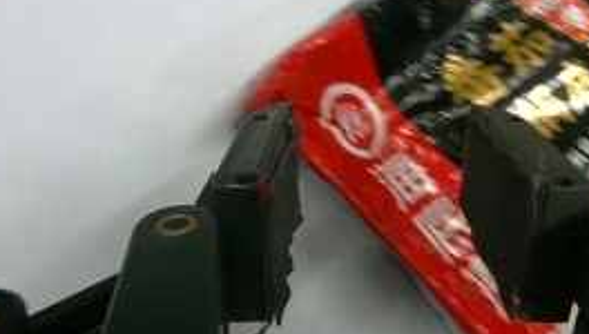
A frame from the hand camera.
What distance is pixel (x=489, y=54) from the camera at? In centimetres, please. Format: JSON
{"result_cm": 16.6}
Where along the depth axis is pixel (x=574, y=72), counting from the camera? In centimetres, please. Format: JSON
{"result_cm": 16.5}
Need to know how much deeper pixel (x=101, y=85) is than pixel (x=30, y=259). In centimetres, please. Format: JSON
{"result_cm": 2.4}
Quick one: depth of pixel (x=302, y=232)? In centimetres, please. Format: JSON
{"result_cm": 16.3}
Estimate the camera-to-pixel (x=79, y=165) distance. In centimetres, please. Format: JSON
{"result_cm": 16.8}
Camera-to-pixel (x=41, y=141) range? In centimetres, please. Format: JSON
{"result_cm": 17.0}
